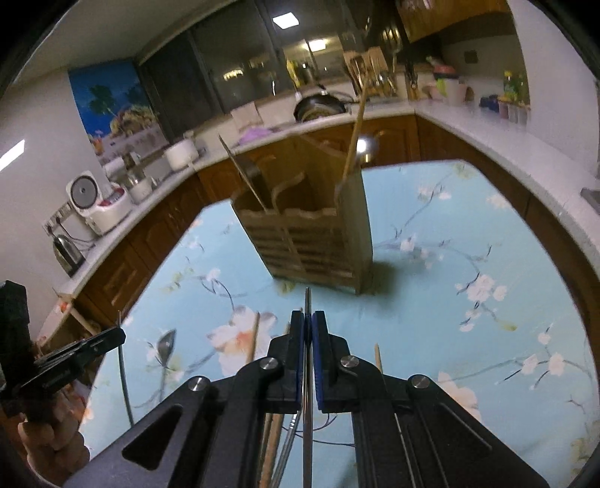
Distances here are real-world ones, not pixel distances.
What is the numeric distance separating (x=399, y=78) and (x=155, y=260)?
1.904 meters

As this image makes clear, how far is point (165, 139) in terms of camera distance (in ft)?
6.048

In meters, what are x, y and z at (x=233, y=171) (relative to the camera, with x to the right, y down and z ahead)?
(-0.456, -0.552, 1.361)

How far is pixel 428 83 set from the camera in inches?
40.70

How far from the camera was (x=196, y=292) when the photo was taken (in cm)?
37.9

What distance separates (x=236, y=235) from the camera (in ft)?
1.603

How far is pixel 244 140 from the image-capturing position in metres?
1.377

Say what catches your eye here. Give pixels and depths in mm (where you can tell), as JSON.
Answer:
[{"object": "rice cooker", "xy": [98, 203]}, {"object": "wooden utensil holder", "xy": [311, 244], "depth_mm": 256}]

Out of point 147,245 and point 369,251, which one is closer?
point 369,251

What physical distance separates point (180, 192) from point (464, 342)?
152.6 cm

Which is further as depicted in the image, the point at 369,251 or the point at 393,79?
the point at 393,79

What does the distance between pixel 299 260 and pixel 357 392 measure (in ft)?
0.760

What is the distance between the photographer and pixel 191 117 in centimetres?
174.7

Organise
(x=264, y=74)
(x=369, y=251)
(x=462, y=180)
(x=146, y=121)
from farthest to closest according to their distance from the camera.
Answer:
(x=146, y=121), (x=264, y=74), (x=462, y=180), (x=369, y=251)

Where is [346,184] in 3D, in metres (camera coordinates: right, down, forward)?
(0.039, -0.068, 0.205)

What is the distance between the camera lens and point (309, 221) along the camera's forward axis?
0.231 m

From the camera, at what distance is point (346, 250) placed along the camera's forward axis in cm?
23.8

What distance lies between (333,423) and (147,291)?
1.564ft
